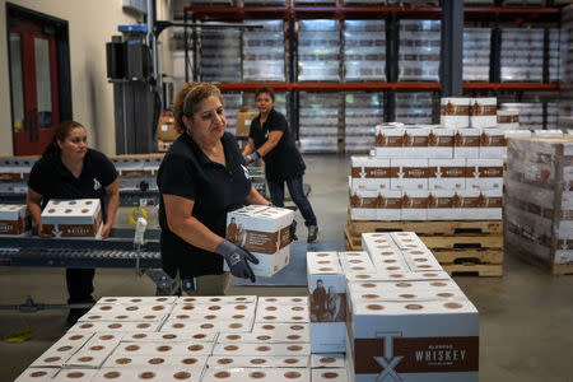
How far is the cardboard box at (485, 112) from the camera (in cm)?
608.2
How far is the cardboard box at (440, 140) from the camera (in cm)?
600.4
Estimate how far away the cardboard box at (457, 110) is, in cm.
612.9
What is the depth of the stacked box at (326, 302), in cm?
201.4
